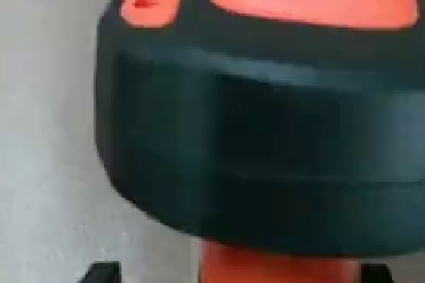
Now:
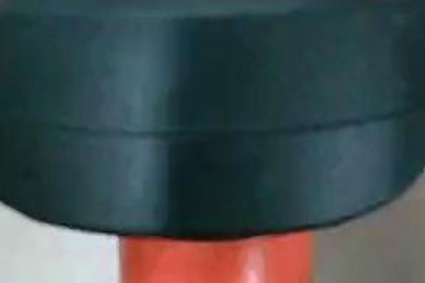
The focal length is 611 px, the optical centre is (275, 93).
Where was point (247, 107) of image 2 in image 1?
moved
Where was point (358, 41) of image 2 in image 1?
moved
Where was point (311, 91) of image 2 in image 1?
moved
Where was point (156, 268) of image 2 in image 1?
moved
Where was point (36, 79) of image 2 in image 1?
on the gripper
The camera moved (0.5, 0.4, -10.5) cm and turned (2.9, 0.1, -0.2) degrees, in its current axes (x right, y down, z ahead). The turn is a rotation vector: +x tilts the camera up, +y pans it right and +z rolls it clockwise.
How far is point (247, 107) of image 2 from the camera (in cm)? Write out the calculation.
Match in image 1: it moved, so can't triangulate
Depth by eye ~ 6.9 cm
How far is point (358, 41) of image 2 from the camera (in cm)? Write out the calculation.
Match in image 1: it moved, so can't triangulate
Depth by eye ~ 7.2 cm
